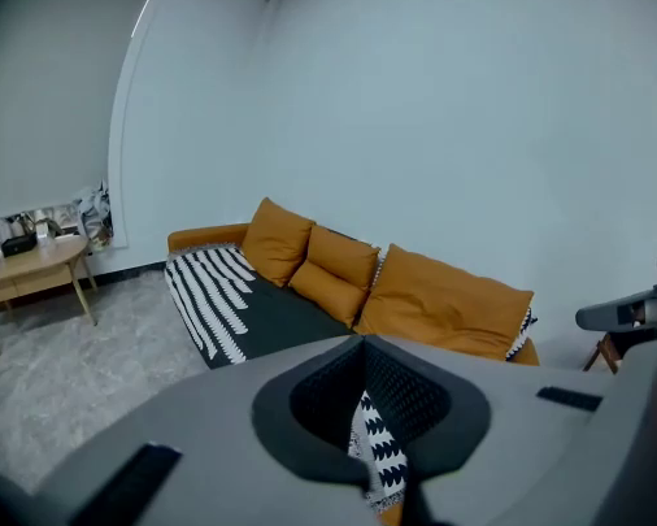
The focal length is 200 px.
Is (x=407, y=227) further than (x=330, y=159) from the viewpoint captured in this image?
No

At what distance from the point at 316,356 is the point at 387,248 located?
77.3 centimetres

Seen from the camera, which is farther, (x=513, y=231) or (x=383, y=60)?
(x=383, y=60)

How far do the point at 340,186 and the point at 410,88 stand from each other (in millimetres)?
532

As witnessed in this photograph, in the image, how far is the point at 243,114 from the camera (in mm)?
1328

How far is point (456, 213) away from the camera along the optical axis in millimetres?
597

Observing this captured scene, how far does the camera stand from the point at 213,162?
141.1 cm

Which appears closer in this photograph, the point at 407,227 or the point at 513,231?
the point at 513,231

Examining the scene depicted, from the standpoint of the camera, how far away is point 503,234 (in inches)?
19.94

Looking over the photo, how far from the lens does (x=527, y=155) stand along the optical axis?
0.382 meters

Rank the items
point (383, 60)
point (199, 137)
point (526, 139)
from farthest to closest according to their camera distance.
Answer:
point (199, 137)
point (383, 60)
point (526, 139)

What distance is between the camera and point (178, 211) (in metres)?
1.399

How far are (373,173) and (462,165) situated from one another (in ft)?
1.200

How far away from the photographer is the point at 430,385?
62 millimetres

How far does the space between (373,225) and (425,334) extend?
0.490m

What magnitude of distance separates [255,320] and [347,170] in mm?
746

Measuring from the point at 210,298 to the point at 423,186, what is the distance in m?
0.977

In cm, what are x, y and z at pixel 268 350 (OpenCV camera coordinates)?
(-19.7, 28.0, 61.3)

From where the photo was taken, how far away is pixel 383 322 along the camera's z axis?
654mm

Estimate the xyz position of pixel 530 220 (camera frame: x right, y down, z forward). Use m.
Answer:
(0.656, -0.125, 0.434)

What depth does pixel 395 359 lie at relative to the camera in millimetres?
81

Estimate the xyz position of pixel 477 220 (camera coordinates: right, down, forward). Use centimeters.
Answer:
(51.5, -14.1, 55.4)

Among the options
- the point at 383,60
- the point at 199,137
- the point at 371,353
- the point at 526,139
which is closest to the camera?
the point at 371,353
